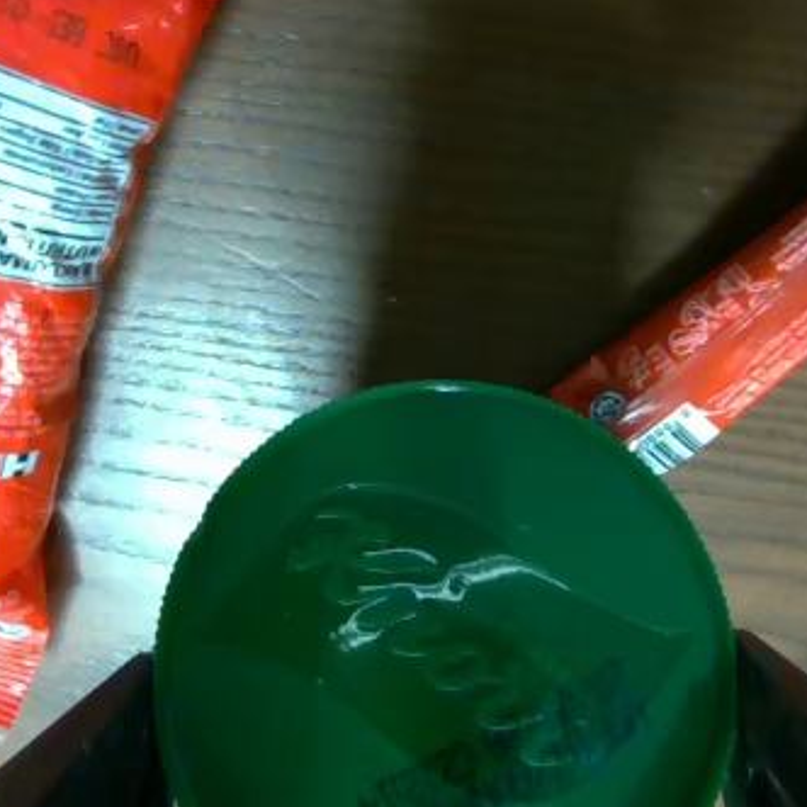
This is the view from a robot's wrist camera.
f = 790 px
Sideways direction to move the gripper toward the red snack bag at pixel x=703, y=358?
right
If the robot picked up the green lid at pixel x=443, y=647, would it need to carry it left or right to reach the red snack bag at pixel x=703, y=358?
right
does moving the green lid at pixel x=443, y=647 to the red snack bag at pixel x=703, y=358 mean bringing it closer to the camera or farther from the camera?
farther
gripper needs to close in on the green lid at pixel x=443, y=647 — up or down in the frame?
up
